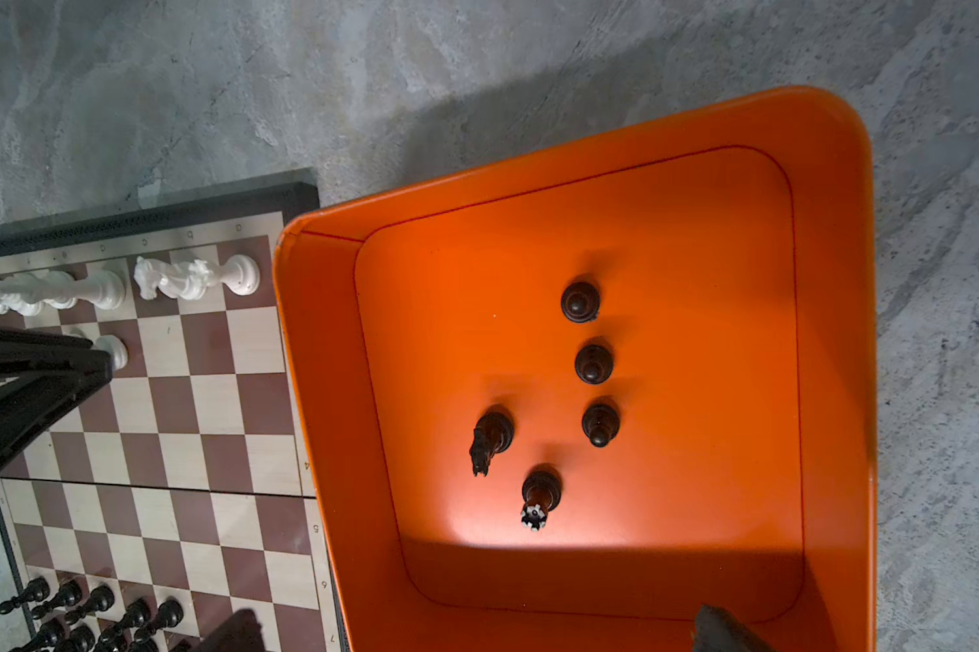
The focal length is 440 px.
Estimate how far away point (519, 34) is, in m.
0.176
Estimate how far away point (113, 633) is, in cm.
26.6
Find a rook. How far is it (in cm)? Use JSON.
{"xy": [541, 494], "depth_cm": 19.2}
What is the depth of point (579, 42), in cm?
17.1
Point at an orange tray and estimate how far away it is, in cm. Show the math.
Pixel: (836, 281)
Endpoints: (308, 456), (876, 398)
Size in pixels = sqrt((876 - 308)^2 + (456 - 398)^2) = 571 px
Actual size ≈ 18.1 cm
Distance = focal length * actual size / size in pixels = 440 * 18.1 / 571 = 13.9 cm
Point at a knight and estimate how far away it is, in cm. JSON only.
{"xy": [490, 434], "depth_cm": 19.0}
